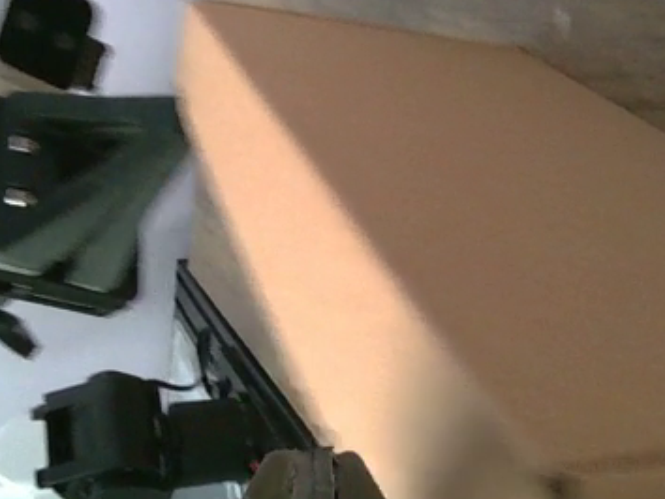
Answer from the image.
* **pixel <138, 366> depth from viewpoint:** 85.0 centimetres
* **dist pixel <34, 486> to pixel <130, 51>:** 45.1 centimetres
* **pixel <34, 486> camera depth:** 47.0 centimetres
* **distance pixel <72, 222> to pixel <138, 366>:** 64.4 centimetres
